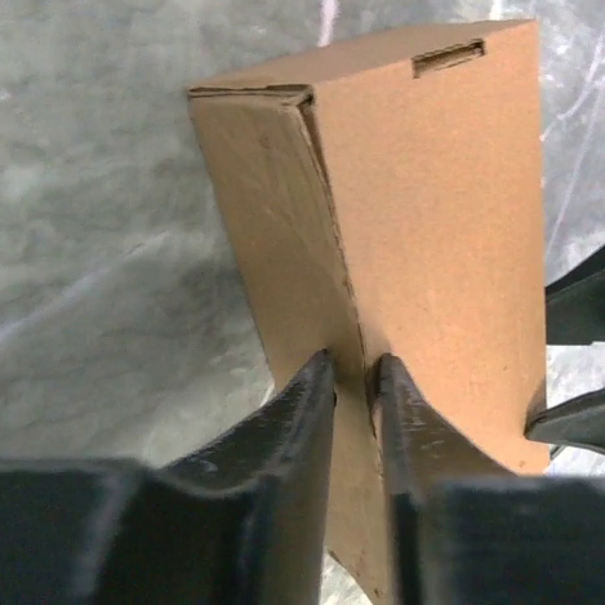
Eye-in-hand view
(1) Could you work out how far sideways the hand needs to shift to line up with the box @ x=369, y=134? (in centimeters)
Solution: Right 0.3 centimeters.
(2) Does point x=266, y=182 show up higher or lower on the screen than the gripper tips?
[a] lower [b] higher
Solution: b
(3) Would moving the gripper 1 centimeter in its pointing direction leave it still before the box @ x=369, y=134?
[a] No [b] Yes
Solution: b
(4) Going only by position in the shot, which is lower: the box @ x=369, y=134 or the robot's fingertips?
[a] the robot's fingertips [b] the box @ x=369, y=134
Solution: a
